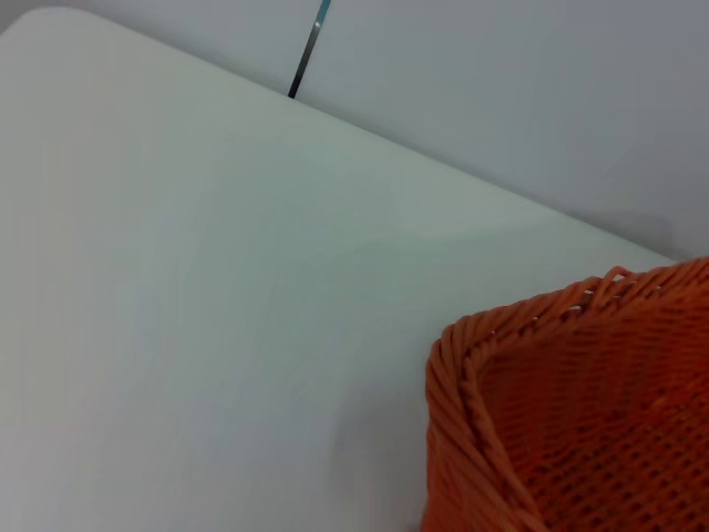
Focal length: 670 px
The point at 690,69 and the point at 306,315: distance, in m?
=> 0.26
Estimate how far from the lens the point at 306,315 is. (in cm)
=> 30
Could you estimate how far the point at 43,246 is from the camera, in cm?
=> 27
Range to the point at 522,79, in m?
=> 0.39
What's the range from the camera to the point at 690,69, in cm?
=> 38
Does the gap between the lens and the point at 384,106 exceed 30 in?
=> no
